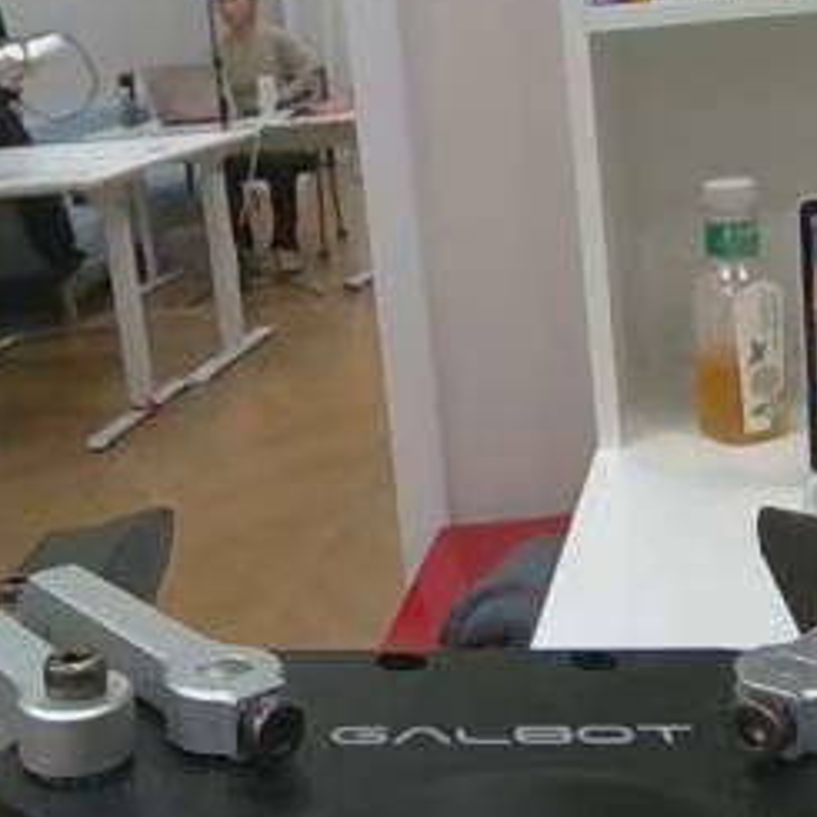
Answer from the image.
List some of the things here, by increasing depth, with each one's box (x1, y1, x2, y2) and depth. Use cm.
orange juice bottle: [694, 177, 784, 444]; 99.1 cm
red stool: [380, 517, 570, 650]; 126.7 cm
silver laptop: [140, 63, 220, 127]; 506.5 cm

